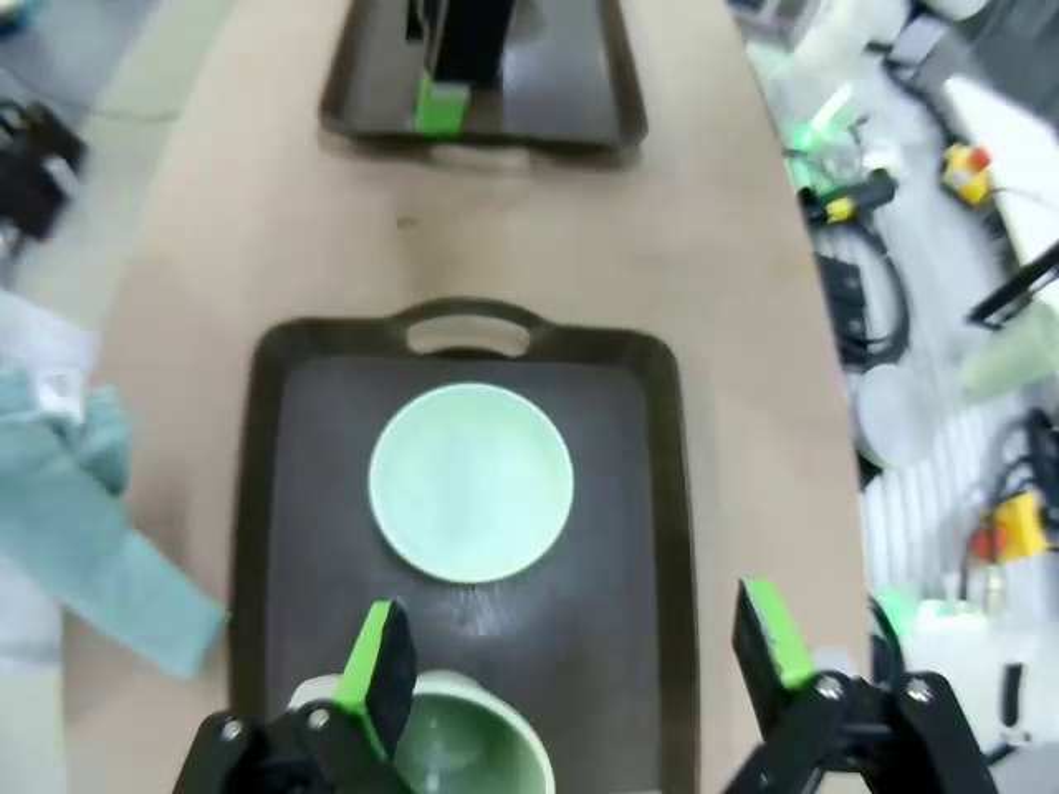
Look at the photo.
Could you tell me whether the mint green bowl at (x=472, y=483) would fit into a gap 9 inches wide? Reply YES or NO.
YES
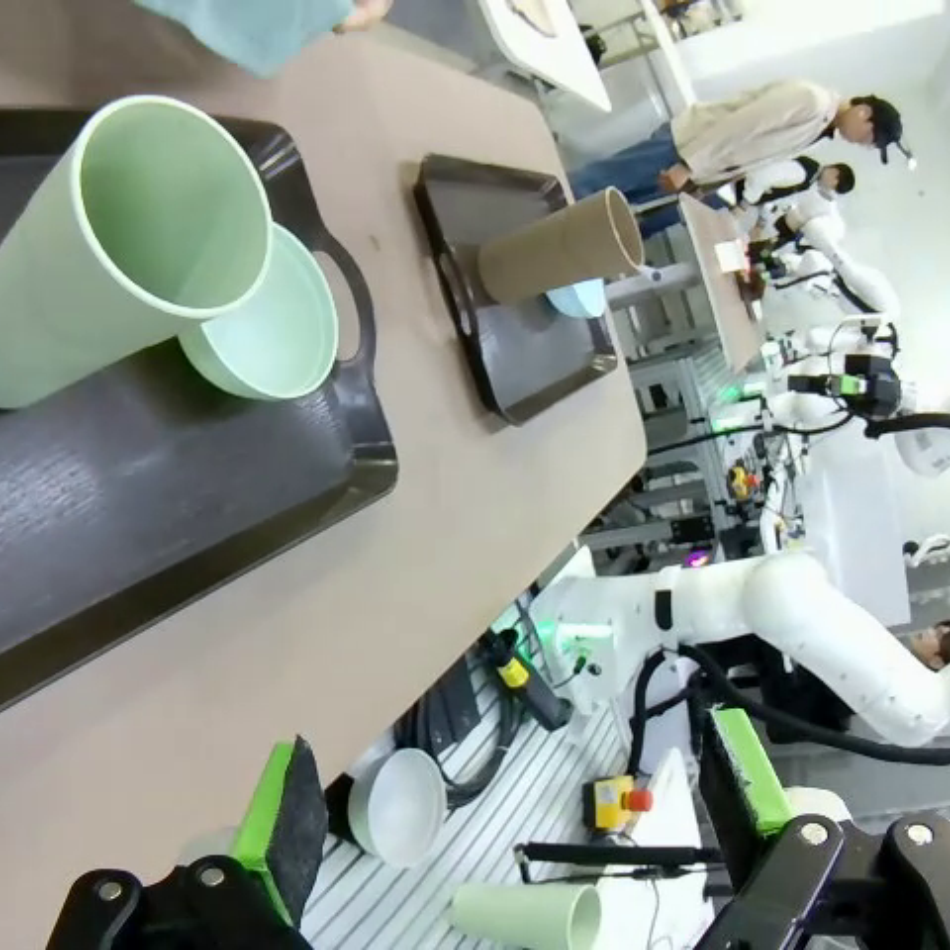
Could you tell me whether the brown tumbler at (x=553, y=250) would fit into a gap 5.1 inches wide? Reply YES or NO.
YES
